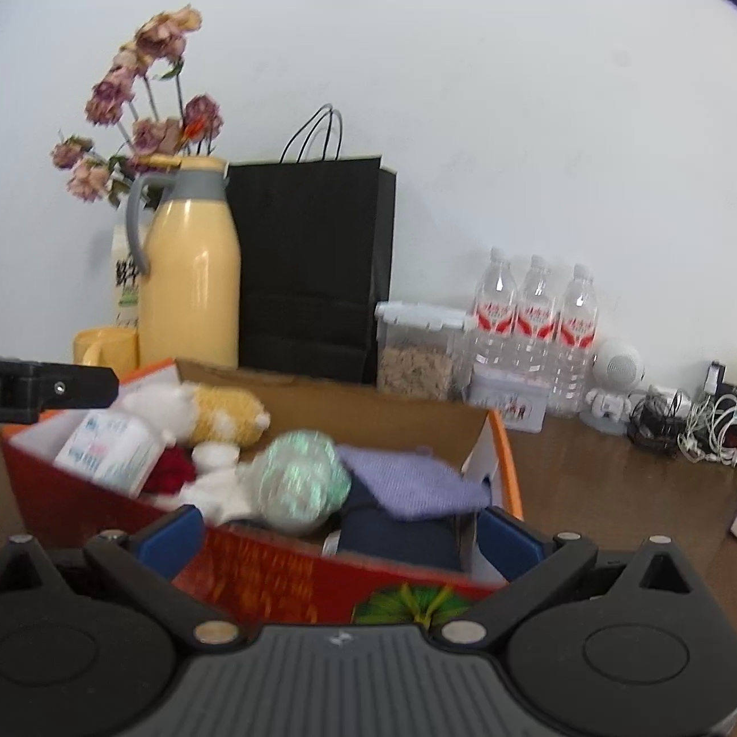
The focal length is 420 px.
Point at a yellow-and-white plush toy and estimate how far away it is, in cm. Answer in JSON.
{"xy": [206, 411], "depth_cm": 35.1}
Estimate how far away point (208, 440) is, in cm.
35.7
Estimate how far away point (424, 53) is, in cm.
48.9
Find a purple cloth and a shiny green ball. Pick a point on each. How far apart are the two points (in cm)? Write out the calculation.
Purple cloth: pixel (410, 482), depth ≈ 25.7 cm
Shiny green ball: pixel (305, 477), depth ≈ 24.4 cm
Difference across the image ≈ 6.4 cm
Depth difference = 25.7 - 24.4 = 1.3 cm
Straight-line distance = √(difference across the image² + depth difference²) = √(6.4² + 1.3²) = 6.5 cm
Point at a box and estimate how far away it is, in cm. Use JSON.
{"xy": [285, 573], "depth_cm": 17.3}
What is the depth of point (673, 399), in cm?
46.3
